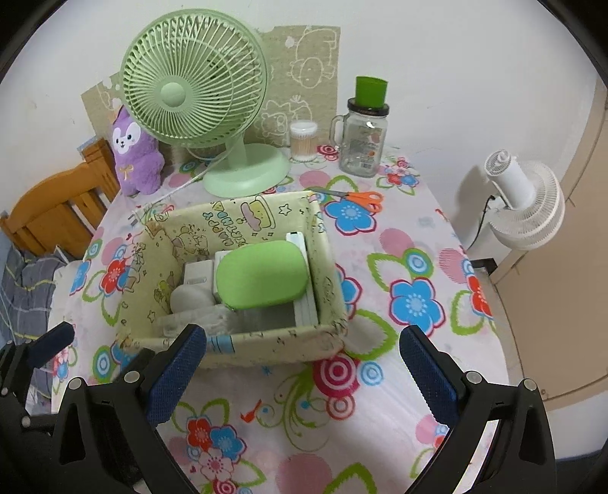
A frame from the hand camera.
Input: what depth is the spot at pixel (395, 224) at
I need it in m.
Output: About 0.339 metres.
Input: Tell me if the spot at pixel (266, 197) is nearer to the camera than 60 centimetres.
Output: yes
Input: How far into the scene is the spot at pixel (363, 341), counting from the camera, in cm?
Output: Its depth is about 24.2 centimetres.
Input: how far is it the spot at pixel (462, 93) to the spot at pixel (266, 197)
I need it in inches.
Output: 22.1 inches
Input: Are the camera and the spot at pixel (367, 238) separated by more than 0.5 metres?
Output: no
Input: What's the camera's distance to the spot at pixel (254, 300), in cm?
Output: I'd say 21.0 centimetres.
